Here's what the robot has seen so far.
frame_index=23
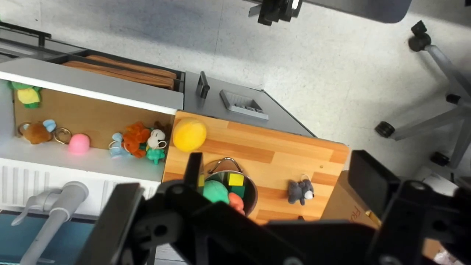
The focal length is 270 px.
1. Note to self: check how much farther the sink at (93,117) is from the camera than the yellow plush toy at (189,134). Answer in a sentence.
Along the optical axis, the sink at (93,117) is offset behind the yellow plush toy at (189,134) by 8.5 cm.
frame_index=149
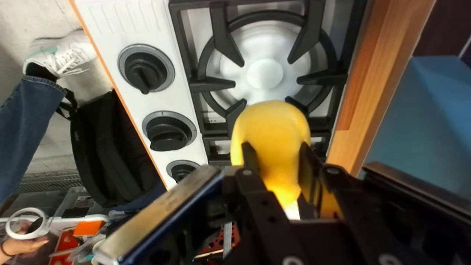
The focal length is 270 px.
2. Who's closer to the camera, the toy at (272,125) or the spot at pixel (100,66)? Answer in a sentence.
Of the toy at (272,125) and the spot at pixel (100,66), nearest the camera position is the toy at (272,125).
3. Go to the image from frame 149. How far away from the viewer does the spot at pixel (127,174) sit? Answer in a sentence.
Seen from the camera, the spot at pixel (127,174) lies at a depth of 89.7 cm.
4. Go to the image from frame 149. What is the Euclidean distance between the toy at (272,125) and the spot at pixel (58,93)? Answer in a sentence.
Measured in 3D, the distance from the toy at (272,125) to the spot at pixel (58,93) is 83.1 cm.
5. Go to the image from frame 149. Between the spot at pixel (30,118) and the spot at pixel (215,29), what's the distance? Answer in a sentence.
distance from the spot at pixel (30,118) to the spot at pixel (215,29) is roughly 75.9 cm
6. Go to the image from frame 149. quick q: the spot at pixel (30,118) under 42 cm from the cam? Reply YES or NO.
NO.
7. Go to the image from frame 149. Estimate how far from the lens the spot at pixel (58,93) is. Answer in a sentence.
Looking through the camera, the spot at pixel (58,93) is about 79.1 cm away.
